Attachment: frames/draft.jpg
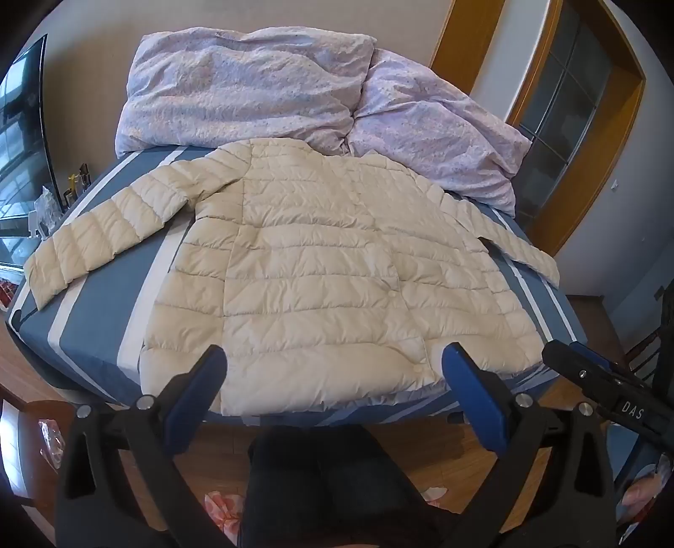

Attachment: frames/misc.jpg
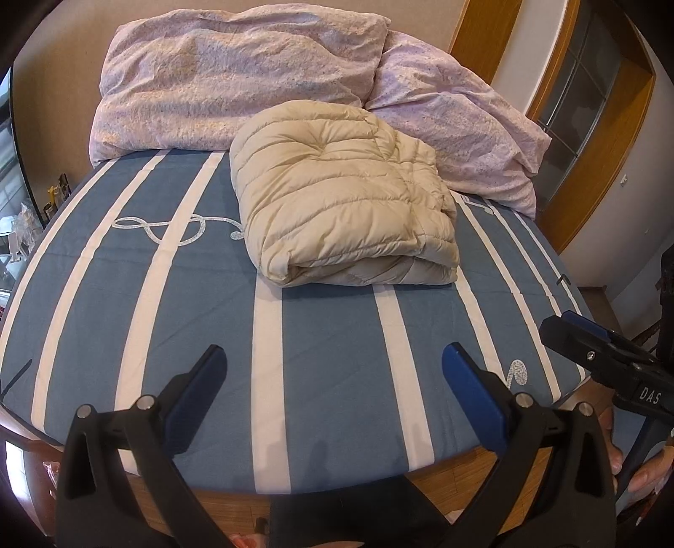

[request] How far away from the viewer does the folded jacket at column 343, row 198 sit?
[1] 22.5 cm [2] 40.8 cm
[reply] [1] 22.5 cm
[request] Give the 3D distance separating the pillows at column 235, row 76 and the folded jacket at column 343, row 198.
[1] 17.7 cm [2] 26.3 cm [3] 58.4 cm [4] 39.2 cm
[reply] [4] 39.2 cm
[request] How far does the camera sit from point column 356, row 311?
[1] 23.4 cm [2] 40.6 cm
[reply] [1] 23.4 cm
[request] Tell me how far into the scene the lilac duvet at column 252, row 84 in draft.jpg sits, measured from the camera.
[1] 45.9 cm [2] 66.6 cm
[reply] [1] 45.9 cm
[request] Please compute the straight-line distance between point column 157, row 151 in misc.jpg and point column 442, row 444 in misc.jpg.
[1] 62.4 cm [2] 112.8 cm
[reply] [1] 62.4 cm
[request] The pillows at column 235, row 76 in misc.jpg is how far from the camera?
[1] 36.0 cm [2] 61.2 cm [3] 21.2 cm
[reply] [1] 36.0 cm
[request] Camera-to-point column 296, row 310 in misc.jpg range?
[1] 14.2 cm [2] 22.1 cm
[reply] [2] 22.1 cm
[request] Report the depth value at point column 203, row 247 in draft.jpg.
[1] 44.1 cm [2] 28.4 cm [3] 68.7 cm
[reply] [2] 28.4 cm
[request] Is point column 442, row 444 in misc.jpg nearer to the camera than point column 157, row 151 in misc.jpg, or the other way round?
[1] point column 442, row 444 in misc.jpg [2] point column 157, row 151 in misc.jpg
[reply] [1] point column 442, row 444 in misc.jpg
